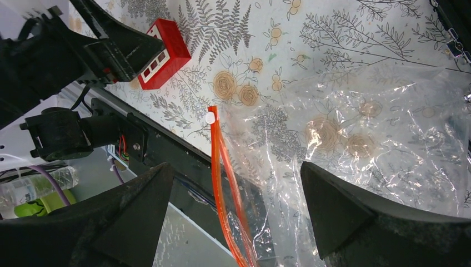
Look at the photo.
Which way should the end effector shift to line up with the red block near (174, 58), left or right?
left
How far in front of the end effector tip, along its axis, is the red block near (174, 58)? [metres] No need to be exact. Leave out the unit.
0.22
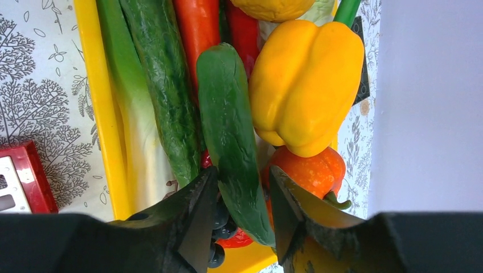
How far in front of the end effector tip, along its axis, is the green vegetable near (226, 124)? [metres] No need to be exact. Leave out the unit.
0.01
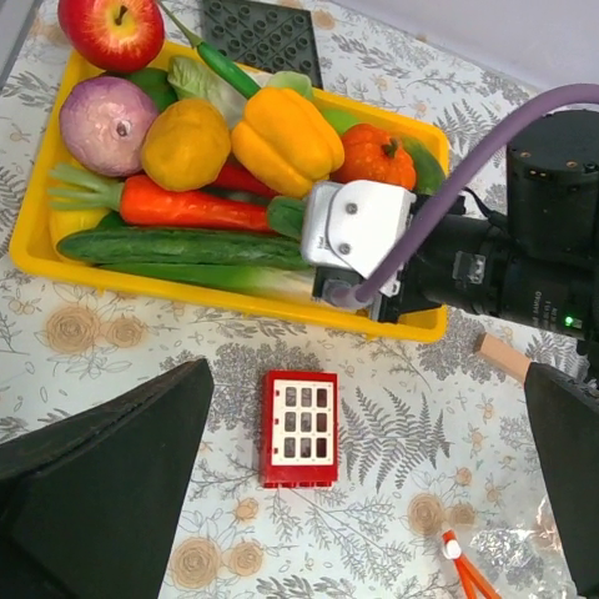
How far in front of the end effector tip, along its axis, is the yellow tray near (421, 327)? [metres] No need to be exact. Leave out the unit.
0.24
